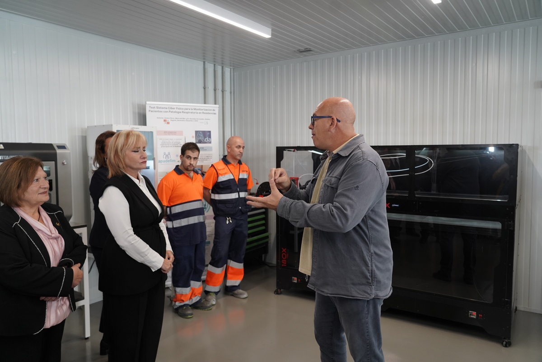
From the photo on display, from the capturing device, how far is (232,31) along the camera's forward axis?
13.6 feet

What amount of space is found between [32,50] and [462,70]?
428 cm

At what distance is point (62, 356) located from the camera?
3146 millimetres

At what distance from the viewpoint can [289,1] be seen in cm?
334

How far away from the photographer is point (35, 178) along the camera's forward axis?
80.9 inches

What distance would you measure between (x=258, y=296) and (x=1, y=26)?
3607 millimetres

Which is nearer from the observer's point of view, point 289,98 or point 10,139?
point 10,139

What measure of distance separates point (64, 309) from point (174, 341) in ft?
4.97

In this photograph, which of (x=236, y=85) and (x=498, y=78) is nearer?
(x=498, y=78)

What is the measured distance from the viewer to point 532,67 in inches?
153

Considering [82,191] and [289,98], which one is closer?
[82,191]

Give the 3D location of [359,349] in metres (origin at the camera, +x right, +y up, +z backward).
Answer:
(0.42, -0.79, -1.90)

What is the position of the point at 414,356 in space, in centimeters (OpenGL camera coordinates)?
(113, -138, -317)

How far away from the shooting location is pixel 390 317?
12.9 feet

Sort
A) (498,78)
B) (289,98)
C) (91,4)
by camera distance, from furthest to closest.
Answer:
(289,98), (498,78), (91,4)

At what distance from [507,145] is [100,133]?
368 cm

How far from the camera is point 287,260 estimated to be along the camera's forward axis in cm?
456

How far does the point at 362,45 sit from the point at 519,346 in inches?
136

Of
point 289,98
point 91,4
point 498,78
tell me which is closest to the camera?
point 91,4

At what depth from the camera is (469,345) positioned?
11.0ft

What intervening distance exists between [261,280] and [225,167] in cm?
162

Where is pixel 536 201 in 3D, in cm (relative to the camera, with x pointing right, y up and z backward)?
(261, -20, -395)

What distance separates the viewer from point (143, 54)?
15.8 feet
